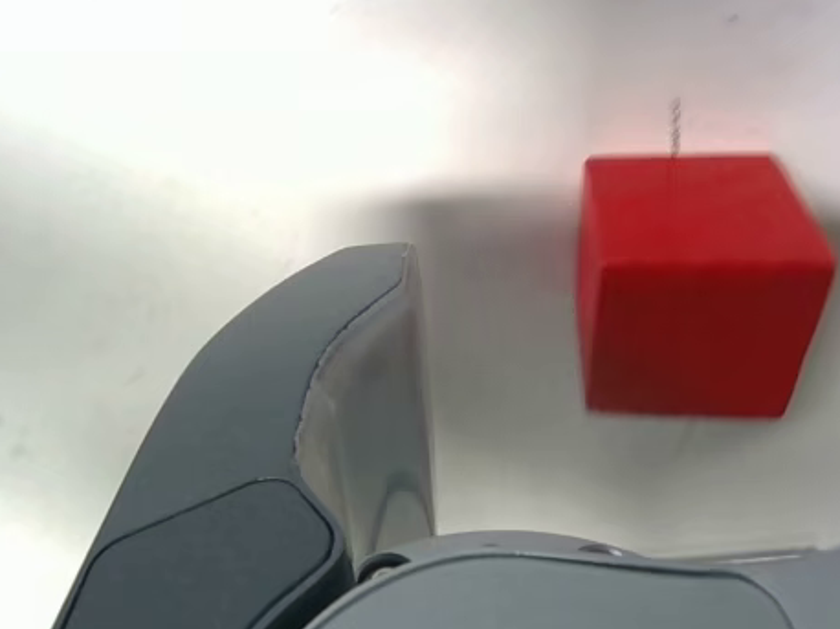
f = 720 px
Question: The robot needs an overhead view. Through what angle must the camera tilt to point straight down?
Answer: About 40°

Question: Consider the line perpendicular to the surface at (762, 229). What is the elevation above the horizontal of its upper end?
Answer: About 1°

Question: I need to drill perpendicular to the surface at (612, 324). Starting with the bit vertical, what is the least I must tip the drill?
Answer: About 2°

